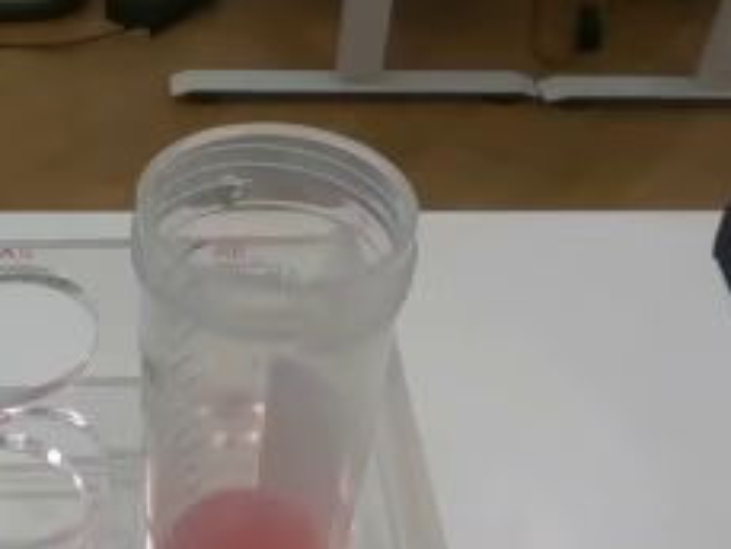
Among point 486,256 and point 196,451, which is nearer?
point 196,451

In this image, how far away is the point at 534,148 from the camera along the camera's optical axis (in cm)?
162.4

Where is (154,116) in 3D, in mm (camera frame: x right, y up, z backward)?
(-328, 244, -1565)

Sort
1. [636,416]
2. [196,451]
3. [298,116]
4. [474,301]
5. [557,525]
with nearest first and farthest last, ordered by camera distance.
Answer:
[196,451] < [557,525] < [636,416] < [474,301] < [298,116]

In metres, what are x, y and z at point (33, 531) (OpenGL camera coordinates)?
(-0.063, -0.049, -0.190)

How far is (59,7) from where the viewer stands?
1763mm

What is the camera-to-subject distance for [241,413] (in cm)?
11.7

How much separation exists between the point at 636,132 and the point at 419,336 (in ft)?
4.928

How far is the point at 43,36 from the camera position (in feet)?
5.624

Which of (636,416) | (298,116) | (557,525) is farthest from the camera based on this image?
(298,116)

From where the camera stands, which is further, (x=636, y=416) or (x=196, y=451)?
(x=636, y=416)

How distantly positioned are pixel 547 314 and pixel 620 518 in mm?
62

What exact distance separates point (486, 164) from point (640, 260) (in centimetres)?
129.7

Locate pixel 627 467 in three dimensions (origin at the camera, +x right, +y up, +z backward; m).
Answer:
(0.058, -0.043, -0.241)

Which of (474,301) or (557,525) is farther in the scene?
(474,301)

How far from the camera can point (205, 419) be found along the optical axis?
11.8 centimetres

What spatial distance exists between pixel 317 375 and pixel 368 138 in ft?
4.904

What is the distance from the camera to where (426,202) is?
1.491m

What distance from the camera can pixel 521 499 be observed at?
23.0cm

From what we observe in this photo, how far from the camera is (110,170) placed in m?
1.454

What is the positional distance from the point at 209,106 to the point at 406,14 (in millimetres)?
493

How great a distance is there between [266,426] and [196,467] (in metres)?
0.013

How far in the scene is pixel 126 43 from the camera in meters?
1.724
